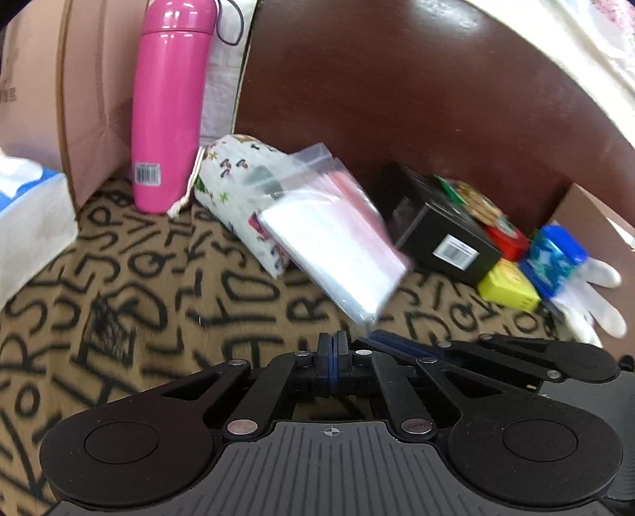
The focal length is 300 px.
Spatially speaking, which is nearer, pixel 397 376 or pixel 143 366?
pixel 397 376

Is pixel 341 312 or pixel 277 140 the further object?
pixel 277 140

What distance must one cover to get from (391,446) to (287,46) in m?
0.271

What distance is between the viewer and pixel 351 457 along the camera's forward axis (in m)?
0.051

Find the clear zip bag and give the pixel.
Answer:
(337, 246)

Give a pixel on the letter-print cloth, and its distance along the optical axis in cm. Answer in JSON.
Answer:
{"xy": [139, 278], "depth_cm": 16.2}

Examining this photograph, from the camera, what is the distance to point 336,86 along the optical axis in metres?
0.224

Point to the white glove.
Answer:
(595,294)

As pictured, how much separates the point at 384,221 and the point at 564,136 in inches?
10.40

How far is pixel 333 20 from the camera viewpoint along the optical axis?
182mm

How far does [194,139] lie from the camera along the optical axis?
0.703 feet

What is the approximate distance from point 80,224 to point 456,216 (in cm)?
30.7

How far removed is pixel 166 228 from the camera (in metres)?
0.206

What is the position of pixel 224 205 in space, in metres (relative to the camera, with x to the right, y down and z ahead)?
(-0.078, -0.048, 0.207)

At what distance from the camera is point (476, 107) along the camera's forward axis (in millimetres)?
234

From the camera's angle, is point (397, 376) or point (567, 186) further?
point (567, 186)

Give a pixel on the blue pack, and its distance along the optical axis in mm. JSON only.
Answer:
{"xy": [556, 258], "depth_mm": 223}

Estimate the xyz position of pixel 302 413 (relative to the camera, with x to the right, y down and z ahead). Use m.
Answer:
(-0.014, 0.072, 0.136)

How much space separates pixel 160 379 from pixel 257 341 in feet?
0.190

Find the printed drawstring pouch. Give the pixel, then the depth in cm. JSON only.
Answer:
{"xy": [238, 175], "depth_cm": 20.8}

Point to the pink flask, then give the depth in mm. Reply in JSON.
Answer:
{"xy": [171, 107], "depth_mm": 180}

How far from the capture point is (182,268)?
0.180 meters

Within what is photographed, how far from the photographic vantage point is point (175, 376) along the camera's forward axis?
0.419 ft
